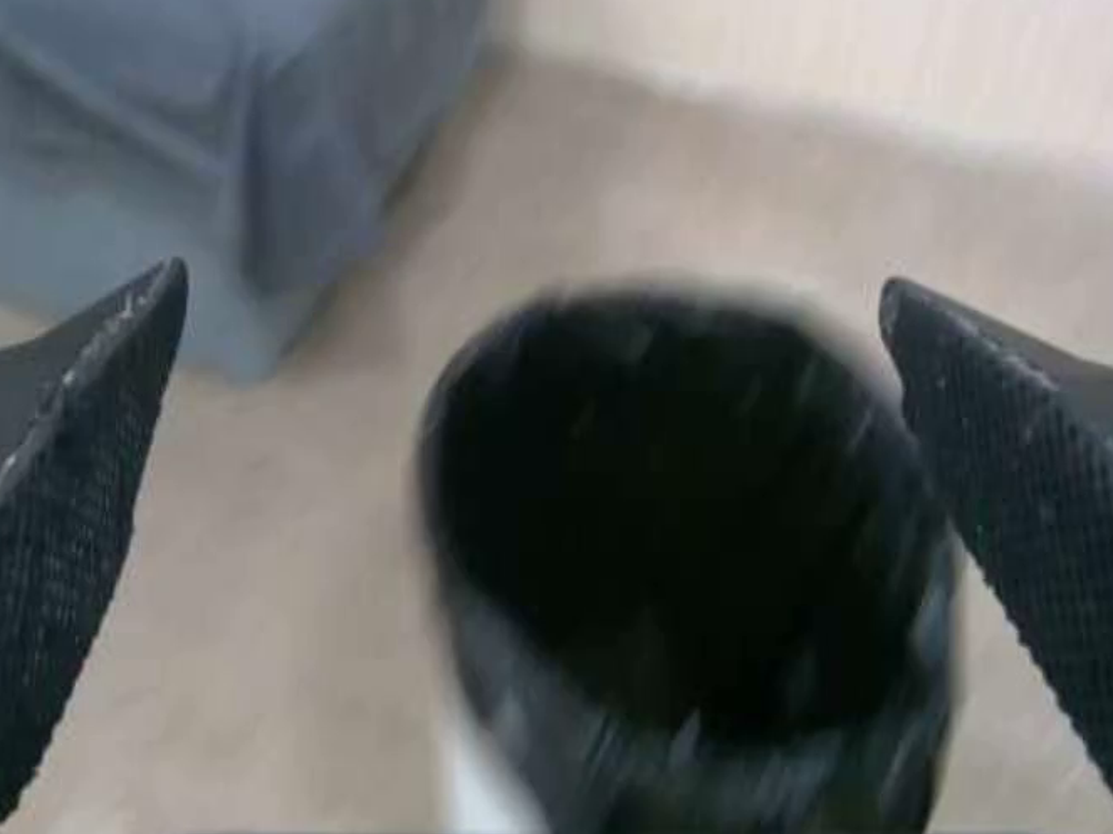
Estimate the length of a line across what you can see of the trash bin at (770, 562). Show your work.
True span ~ 21.8 cm
Endpoints: (433, 562), (952, 562)
Span in the image = 952 - 433 = 519 px
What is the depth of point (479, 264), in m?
0.96
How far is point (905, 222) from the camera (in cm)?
105.3
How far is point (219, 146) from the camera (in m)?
0.66
